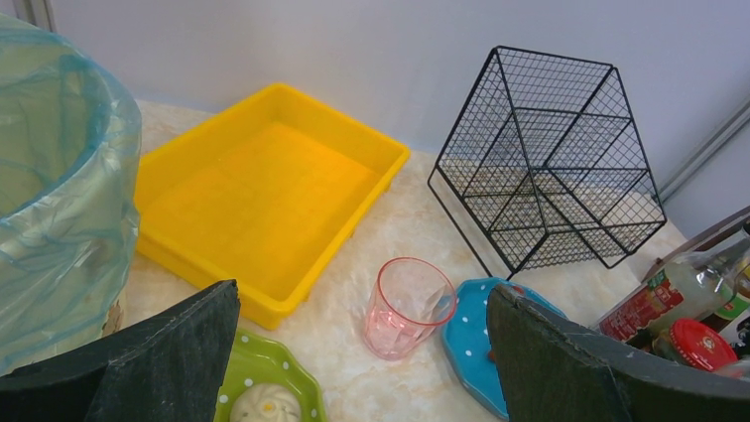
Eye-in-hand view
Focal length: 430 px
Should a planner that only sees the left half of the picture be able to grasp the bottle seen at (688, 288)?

no

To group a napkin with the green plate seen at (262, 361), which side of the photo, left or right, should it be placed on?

left

